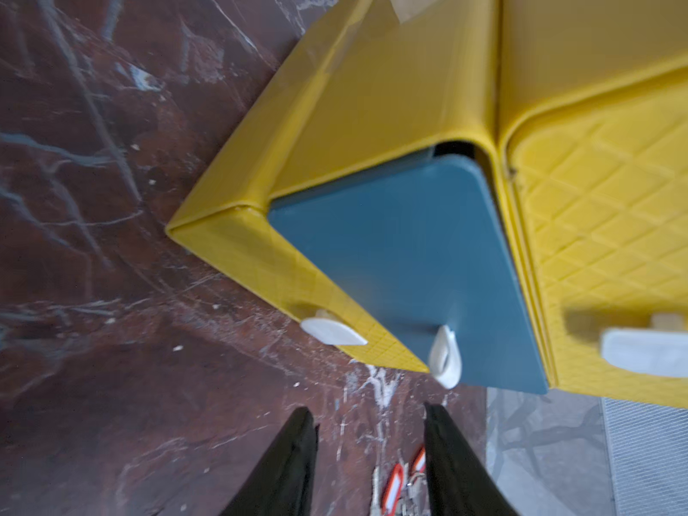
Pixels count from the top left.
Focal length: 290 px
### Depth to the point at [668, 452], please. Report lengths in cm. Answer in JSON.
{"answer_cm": 47.0}

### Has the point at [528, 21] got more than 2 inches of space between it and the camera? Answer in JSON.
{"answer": true}

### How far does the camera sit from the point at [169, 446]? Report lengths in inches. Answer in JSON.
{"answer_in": 5.7}

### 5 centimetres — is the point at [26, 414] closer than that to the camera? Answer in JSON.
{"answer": false}

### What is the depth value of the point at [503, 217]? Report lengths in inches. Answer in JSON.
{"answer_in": 2.8}

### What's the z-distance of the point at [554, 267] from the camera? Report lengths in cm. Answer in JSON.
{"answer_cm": 8.1}

